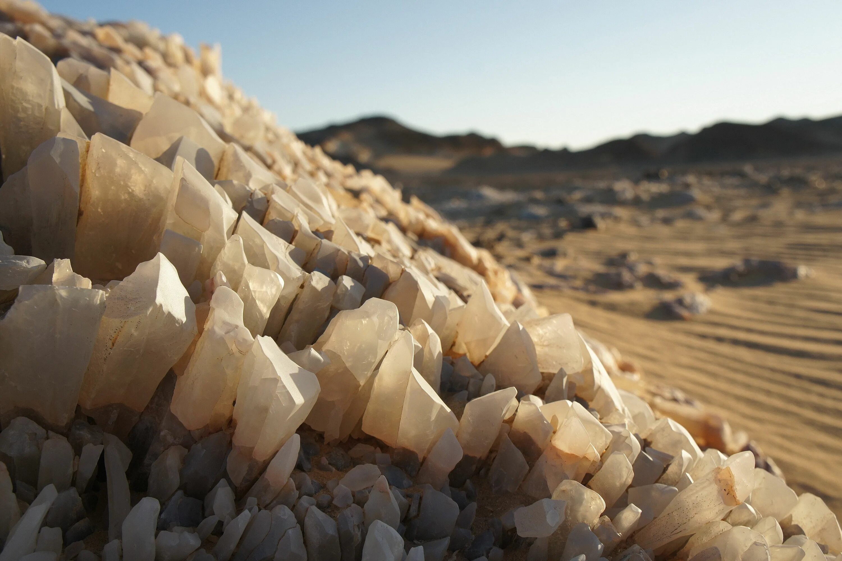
**Which one is deeper in the image, the surface at <78, 358> or the surface at <409, 307>?**
The surface at <409, 307>.

**Give the depth of the quartz crystal near <138, 336> relative to the camera.**
Approx. 50.8 cm.

**At what distance from the camera does the surface at <170, 326> appear?**
Approx. 51.0 cm.

**Give me the depth of the surface at <425, 348>.**
Approx. 55.9 cm.

